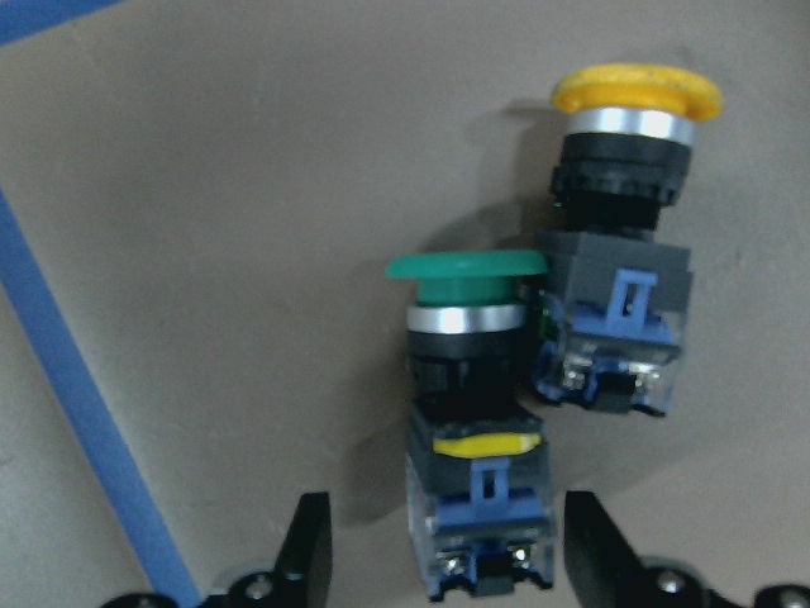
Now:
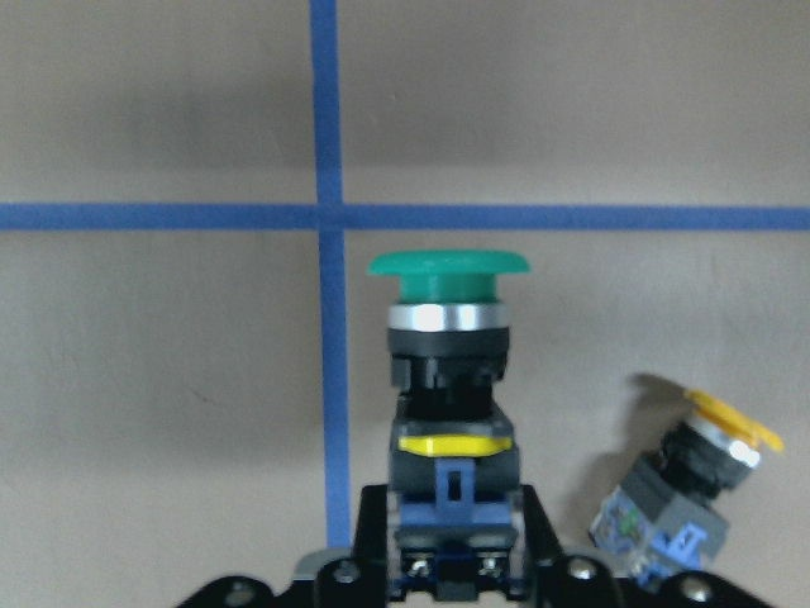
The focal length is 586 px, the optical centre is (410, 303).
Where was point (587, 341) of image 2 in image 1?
[388, 96]
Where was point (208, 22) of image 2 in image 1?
out of view
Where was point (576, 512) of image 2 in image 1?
hidden
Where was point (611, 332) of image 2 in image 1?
[419, 69]
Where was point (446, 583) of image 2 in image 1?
moved
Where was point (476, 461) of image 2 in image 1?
moved
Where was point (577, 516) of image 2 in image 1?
hidden
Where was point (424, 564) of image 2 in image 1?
moved
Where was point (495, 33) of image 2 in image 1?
out of view
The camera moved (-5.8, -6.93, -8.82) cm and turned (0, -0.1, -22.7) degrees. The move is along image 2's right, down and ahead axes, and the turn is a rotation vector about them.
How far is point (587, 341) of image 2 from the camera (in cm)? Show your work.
Same point in image 1: (388, 96)
Lens distortion: small
Corrected for the turn = (388, 96) rotated by (0, 0.1, 22.7) degrees = (471, 104)
Parallax in y = 104 − 341 = -237 px
Pixels from centre = 104 − 303 = -199 px
Depth = (focal length × move down − pixels from centre × move ahead) / parallax = (586 × (-6.93) − (-199) × (-8.82)) / (-237) = (-4060.98 − 1755.18) / (-237) = -5816.16 / (-237) = 24.5 cm
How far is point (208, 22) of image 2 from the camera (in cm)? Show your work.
Same point in image 1: out of view, so can't triangulate
Estimated depth ≈ 21.8 cm
